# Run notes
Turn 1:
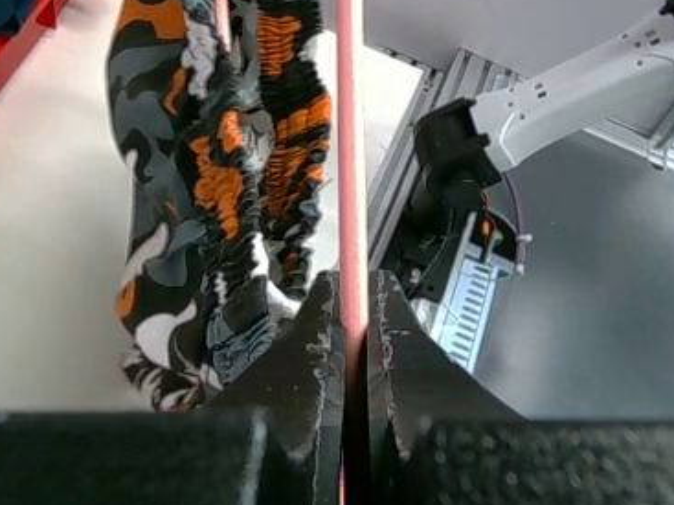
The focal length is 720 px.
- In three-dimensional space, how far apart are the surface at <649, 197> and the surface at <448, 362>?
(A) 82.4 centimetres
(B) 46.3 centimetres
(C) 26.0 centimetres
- A
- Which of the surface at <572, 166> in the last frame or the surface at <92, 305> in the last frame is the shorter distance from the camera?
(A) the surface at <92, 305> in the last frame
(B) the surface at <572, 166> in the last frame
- A
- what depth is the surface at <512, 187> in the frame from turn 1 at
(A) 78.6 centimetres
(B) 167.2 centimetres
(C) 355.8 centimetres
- A
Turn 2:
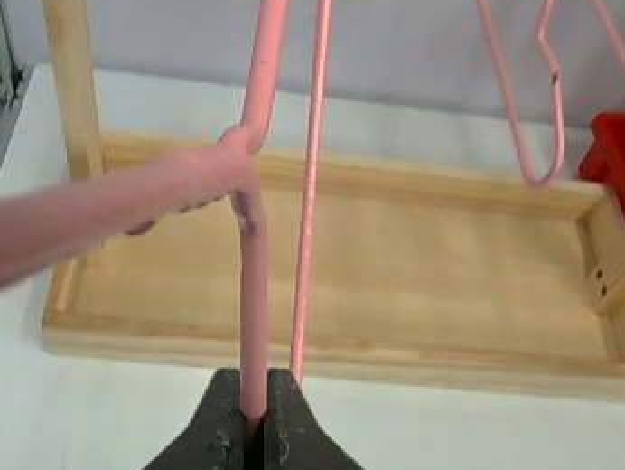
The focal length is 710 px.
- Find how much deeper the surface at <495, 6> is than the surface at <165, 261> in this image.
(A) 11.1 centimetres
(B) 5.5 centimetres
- A
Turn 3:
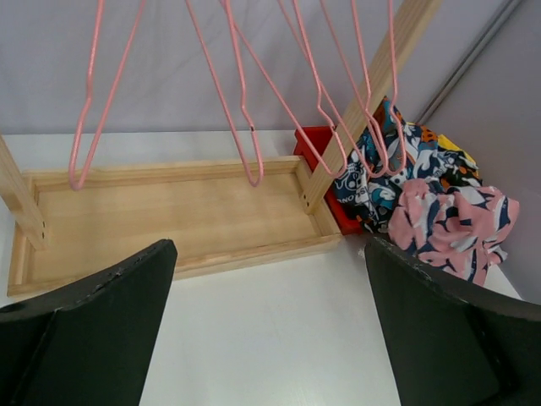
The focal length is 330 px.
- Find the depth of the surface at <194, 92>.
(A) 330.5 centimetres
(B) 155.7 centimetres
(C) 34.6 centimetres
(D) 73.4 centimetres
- D
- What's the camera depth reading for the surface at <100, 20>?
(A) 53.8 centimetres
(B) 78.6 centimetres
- A
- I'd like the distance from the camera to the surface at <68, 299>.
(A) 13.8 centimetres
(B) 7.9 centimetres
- B
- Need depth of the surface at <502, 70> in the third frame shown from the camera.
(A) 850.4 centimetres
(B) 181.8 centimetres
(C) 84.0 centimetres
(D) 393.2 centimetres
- C
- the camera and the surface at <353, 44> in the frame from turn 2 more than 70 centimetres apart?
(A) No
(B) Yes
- B
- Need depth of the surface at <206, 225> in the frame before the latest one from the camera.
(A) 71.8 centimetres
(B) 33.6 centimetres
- A
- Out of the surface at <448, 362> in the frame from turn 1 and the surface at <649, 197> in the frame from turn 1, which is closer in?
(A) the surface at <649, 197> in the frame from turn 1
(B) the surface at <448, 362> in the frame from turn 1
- B
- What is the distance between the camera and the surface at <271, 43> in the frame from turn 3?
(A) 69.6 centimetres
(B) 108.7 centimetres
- A
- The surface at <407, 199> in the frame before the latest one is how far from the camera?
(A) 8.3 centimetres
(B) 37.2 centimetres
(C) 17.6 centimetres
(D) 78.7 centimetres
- D
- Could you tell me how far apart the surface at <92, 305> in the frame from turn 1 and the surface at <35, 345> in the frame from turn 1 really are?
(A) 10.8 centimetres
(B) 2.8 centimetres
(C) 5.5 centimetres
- C
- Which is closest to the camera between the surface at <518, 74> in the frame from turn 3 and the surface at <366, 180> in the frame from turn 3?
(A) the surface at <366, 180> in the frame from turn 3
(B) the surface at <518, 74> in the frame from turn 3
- A
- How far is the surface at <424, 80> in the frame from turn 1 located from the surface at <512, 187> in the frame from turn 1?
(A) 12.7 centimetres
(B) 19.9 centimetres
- B
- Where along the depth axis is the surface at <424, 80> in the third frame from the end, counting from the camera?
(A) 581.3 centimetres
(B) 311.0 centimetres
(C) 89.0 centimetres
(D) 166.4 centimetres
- C
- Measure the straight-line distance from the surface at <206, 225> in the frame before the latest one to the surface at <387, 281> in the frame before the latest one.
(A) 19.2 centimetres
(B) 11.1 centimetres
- A
